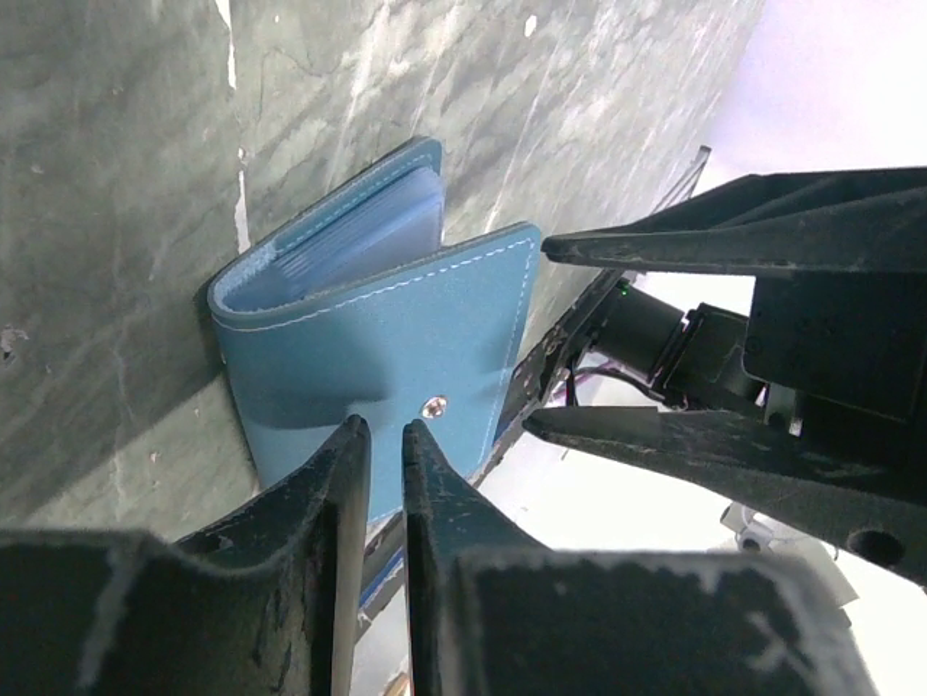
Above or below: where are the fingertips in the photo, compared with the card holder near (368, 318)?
below
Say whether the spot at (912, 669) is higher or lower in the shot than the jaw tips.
lower
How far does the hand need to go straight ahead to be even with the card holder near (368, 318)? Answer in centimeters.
0.7
